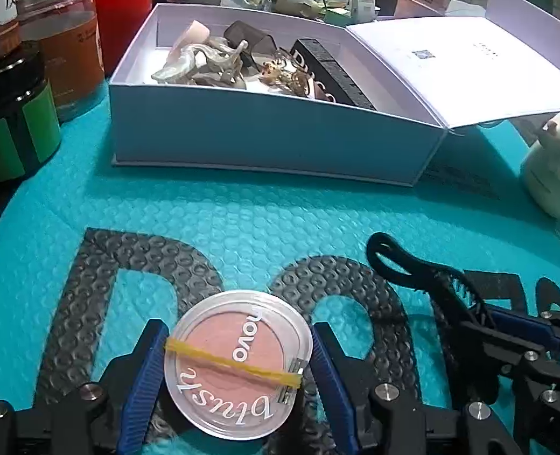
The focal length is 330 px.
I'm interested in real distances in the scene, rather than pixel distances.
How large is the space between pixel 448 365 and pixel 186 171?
0.193 metres

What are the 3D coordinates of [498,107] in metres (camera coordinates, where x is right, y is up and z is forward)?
(0.179, 0.096, 0.211)

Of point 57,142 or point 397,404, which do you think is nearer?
point 397,404

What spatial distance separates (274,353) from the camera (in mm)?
109

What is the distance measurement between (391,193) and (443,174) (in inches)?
3.39

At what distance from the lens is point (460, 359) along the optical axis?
152 mm

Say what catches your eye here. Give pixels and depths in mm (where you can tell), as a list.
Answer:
- round clear blush compact (238, 365)
- green-banded jar (8, 120): 134 mm
- open lilac box (269, 131): 191 mm

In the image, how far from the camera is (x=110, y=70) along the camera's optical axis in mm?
261

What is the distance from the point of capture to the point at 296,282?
6.53 inches

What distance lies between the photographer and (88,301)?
12.9cm

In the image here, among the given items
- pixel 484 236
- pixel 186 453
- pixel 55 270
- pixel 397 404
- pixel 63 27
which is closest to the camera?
pixel 397 404

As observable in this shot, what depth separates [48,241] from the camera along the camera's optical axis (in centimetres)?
14.2

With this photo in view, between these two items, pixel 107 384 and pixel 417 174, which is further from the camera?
pixel 417 174

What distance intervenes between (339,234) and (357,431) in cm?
13.5

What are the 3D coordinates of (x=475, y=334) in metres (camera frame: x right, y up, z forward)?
(0.096, -0.049, 0.132)

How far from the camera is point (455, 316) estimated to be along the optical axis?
14.8cm

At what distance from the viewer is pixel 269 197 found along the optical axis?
0.201 m

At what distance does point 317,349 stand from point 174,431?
0.208 feet
